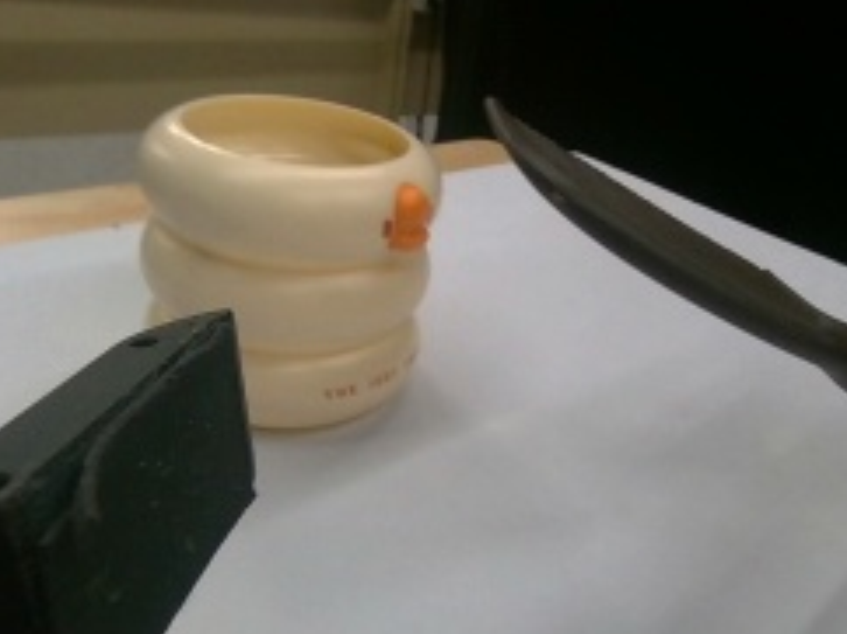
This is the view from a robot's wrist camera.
Question: teleop here, will the ribbed cream ceramic cup fit between the pads at 5 centimeters open? Reply YES or NO.
Answer: NO

Question: What distance is the ribbed cream ceramic cup from the camera at? In cm, please. Digits only.
Answer: 23.1

